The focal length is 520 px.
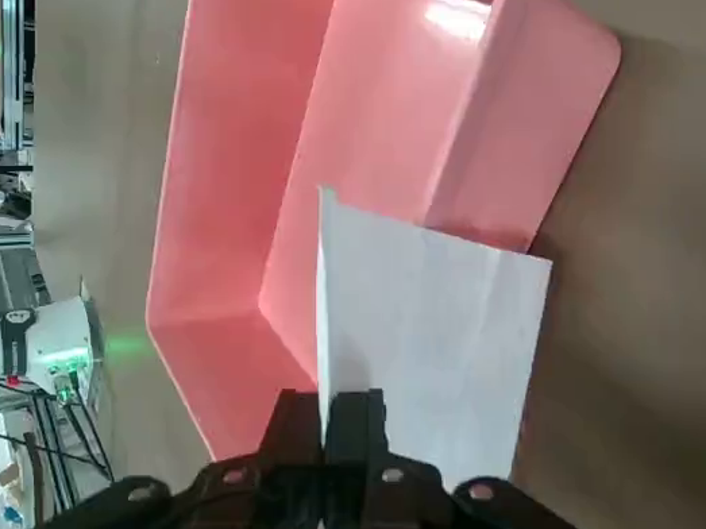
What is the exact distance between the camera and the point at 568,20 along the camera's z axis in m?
0.182

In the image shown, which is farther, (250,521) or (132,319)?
(132,319)

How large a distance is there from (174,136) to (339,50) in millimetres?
131

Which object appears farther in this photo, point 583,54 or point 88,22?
point 88,22

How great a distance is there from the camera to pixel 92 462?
100.9cm

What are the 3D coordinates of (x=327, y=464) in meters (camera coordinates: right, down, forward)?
(-0.006, 0.043, 0.113)

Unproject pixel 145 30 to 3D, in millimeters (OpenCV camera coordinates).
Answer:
(-273, -308, 681)

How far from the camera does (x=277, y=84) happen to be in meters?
0.383

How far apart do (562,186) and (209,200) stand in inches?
10.35

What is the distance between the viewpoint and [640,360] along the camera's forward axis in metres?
0.227

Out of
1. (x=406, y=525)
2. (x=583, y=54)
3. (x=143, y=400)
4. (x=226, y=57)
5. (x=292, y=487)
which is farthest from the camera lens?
(x=143, y=400)

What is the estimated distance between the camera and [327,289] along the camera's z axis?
0.148 metres

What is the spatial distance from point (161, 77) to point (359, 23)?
0.393 meters

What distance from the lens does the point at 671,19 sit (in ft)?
0.674

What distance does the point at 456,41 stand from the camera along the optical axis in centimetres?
28.7

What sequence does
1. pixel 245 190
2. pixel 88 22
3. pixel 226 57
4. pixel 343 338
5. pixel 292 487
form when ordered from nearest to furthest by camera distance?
pixel 292 487
pixel 343 338
pixel 226 57
pixel 245 190
pixel 88 22

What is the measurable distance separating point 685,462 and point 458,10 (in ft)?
0.816

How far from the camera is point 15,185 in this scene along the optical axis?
5115 mm

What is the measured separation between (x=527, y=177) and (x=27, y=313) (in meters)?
1.019

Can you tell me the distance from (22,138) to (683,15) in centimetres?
225.7

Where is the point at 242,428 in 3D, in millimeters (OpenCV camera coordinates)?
(-78, 116, 371)

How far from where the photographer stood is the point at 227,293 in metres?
0.465
